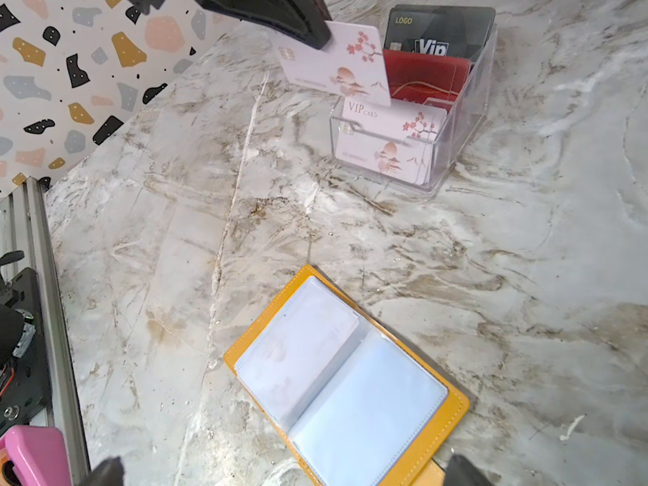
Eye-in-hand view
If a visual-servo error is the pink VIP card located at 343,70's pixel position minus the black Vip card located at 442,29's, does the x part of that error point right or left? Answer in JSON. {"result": "left"}
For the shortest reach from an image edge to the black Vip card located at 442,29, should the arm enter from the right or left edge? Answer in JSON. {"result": "right"}
